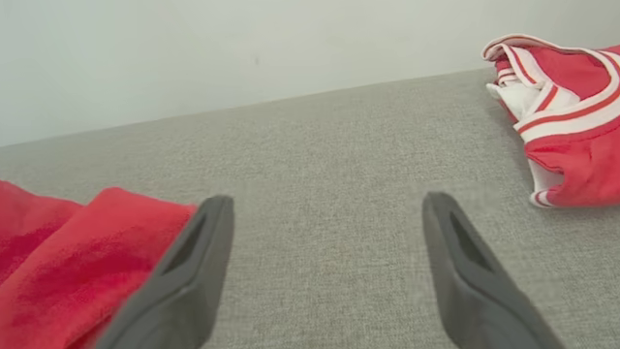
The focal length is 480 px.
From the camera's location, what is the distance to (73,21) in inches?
23.08

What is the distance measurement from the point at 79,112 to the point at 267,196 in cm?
46.4

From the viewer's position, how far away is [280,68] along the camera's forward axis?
592mm

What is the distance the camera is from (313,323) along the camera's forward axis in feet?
0.658

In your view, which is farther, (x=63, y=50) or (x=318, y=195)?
(x=63, y=50)

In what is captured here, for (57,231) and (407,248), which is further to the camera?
(407,248)

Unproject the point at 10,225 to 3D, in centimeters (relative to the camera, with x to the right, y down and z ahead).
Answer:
(-11.9, 2.0, 19.3)

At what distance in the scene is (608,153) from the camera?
0.216 metres

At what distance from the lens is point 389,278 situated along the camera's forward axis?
0.693ft

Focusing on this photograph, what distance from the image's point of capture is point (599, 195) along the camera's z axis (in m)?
0.203

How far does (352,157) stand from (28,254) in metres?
0.185

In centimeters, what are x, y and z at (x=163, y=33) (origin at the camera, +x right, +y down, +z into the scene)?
(-17.5, -17.1, 58.3)

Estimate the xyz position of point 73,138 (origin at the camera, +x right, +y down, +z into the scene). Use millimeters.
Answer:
(-221, -35, 456)

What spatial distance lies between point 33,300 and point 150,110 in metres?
0.491

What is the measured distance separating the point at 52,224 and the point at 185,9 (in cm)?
42.9

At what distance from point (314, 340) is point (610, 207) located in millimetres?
158

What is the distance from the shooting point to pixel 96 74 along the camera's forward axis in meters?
0.615

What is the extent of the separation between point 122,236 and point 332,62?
43.6 centimetres

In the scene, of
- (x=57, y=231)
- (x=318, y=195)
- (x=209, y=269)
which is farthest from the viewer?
(x=318, y=195)

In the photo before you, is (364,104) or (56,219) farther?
(364,104)

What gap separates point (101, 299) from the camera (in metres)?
0.179

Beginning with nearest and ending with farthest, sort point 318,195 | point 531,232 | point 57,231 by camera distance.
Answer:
point 57,231, point 531,232, point 318,195

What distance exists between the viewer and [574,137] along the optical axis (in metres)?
0.229
